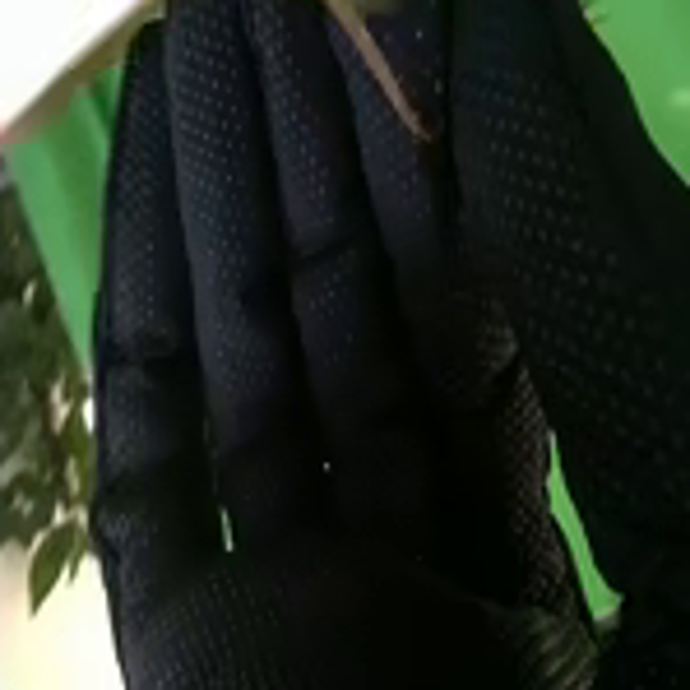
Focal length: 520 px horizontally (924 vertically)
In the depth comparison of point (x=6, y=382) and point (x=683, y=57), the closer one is point (x=683, y=57).
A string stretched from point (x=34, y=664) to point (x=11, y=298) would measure 1.12 m.
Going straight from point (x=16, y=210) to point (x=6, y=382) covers 0.51 m.
